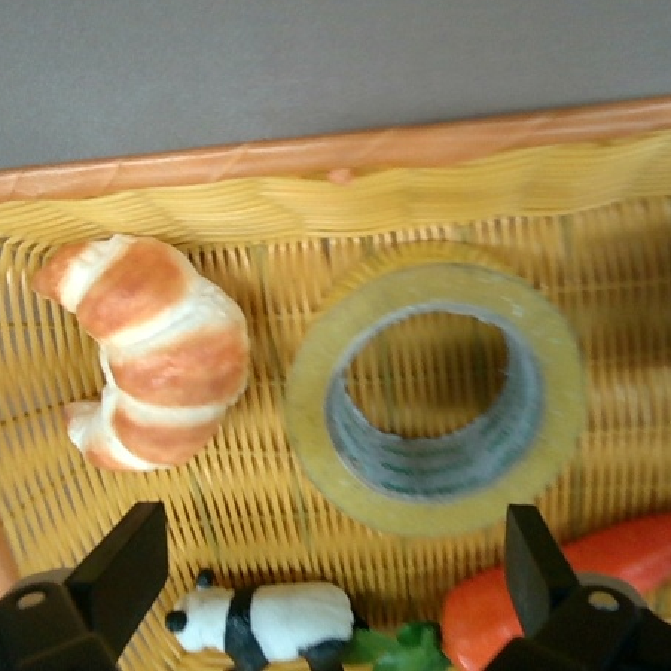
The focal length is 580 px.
Prompt: Panning which way, left or right, would be a mistake if you want the croissant at (170, 332) centred in the shot?
Response: right

Prompt: Is it wrong to say the croissant at (170, 332) isn't to the right of the tape at (451, 484)?
Response: no

Prompt: If an object sitting exactly at the photo's centre swapped places with the tape at (451, 484), which way would the tape at (451, 484) move, right or left?
Response: left

Prompt: Which side of the image has the basket at (583, 198) in it, right or left?
Response: right

Prompt: If the picture were flipped upside down, would the tape at (451, 484) be below the croissant at (170, 332)?
Response: no

Prompt: If every pixel's x were replaced by width minus x, which side would the basket at (583, 198) land on, right or left?
Response: left

